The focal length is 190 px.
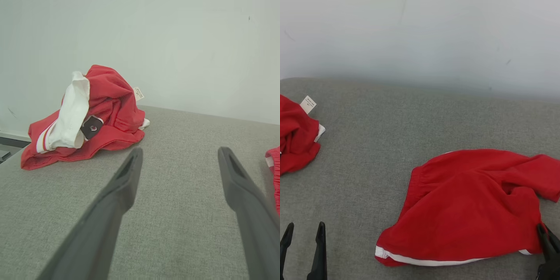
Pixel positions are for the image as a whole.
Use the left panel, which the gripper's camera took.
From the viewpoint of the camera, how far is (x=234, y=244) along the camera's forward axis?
0.588 ft

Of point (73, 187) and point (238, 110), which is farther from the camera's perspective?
point (238, 110)

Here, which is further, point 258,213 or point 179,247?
point 179,247

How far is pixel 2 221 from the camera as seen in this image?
0.234 m

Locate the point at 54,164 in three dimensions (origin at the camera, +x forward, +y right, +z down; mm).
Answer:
(314, -129, 37)

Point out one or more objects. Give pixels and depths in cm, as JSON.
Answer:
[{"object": "grey cushion", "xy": [178, 217], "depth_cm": 21.2}]

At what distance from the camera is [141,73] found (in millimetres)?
647

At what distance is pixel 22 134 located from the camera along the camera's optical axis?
3.043 feet

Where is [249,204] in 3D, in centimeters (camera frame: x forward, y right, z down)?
(6.3, 4.1, 2.4)

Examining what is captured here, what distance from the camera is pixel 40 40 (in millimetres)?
708

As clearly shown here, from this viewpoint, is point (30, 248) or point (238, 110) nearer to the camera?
point (30, 248)

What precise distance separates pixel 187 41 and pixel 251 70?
216mm

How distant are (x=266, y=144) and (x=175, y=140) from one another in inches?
6.95

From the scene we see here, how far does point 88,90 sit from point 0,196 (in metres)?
0.178

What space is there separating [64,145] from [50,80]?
1.884ft

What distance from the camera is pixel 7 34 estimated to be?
28.95 inches

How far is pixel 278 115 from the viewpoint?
560mm

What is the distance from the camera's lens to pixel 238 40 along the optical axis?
515 millimetres
